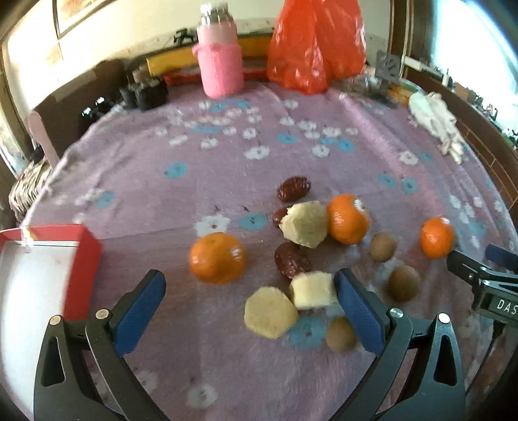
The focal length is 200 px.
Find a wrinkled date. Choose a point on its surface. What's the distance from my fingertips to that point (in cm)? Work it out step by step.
Where the fingertips would meet: at (248, 264), depth ≈ 13.1 cm
Wrinkled date: at (292, 260), depth ≈ 11.7 cm
Ahead = object depth - fingertip depth = 11.7 - 13.1 = -1.4 cm
Right of the fingertips ≈ 2.7 cm
Down from the fingertips ≈ -0.5 cm
Distance = √(ahead² + right² + down²) = √((-1.4)² + 2.7² + (-0.5)²) = 3.1 cm
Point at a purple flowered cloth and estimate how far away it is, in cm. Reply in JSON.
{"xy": [187, 168], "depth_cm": 19.5}
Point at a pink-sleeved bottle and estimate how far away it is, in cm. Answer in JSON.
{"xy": [218, 50], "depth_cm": 24.3}
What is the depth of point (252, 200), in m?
0.164
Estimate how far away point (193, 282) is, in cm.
12.4
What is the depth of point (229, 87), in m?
0.303
